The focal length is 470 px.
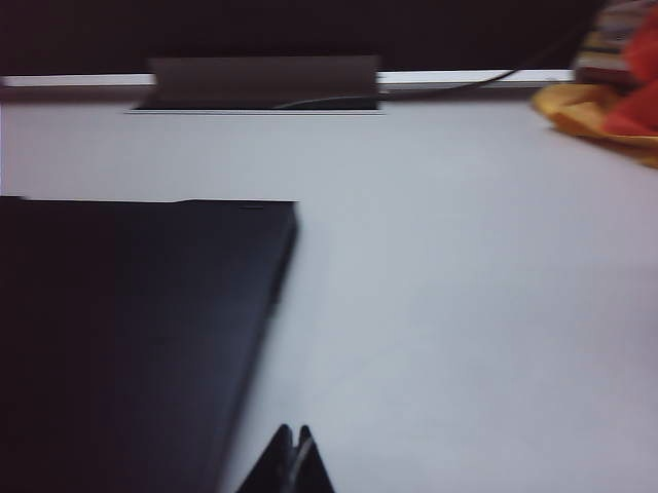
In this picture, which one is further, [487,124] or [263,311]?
[487,124]

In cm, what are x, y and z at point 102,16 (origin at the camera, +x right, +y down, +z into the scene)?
(-36.9, -36.2, 74.4)

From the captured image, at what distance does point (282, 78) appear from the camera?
2.449 feet

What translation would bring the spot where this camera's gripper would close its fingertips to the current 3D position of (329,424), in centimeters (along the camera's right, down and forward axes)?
(0.6, 5.7, 15.0)

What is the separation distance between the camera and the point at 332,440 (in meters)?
0.238

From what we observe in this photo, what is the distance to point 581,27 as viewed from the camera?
0.698 meters

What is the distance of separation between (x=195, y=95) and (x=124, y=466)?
0.665 metres

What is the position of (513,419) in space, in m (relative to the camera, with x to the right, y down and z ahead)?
(0.093, 0.091, 0.244)

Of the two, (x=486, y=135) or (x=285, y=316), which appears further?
(x=486, y=135)

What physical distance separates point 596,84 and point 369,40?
1.085 feet

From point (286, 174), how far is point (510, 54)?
1.487ft

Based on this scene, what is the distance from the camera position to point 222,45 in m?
0.756

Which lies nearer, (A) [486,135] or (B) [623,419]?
(B) [623,419]

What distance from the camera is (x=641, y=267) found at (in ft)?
1.138

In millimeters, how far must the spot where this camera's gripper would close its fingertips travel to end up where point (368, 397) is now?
172

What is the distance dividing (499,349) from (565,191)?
232mm

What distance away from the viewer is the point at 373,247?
1.251 feet

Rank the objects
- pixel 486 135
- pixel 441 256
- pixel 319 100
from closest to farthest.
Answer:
pixel 441 256, pixel 486 135, pixel 319 100

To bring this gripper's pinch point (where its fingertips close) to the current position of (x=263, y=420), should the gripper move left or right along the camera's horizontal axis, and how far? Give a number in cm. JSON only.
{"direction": "left", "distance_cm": 2.9}

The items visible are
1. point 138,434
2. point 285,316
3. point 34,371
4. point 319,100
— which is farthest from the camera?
point 319,100

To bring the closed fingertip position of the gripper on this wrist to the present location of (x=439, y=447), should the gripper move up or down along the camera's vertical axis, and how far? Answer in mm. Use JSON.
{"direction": "down", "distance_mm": 63}

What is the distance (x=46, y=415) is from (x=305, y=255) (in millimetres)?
201

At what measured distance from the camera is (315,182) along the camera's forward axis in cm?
48.2

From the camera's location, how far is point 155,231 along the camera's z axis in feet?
1.213

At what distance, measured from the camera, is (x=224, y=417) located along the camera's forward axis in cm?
22.7

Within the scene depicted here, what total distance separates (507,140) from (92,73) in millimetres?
686

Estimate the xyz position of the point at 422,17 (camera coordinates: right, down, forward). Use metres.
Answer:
(0.132, -0.344, 0.710)
